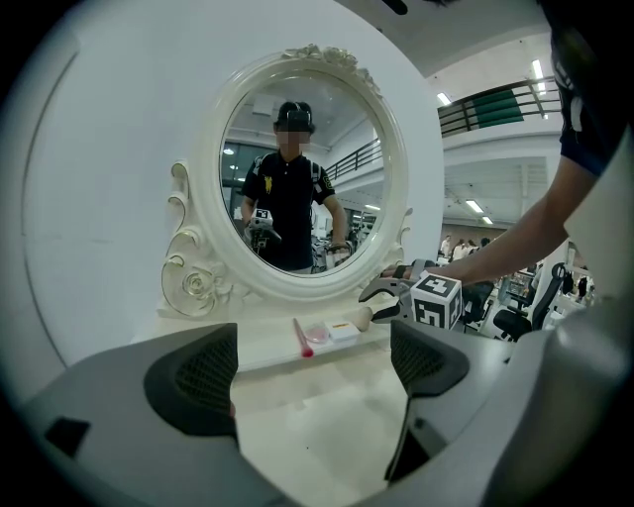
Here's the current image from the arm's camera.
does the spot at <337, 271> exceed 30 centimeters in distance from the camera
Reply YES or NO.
YES

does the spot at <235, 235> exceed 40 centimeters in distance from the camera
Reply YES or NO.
NO

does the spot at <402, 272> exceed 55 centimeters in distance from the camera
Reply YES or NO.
NO

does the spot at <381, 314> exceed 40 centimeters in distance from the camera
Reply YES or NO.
NO

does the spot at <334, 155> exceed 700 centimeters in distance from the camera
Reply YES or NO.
NO

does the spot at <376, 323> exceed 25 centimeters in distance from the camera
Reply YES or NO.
YES

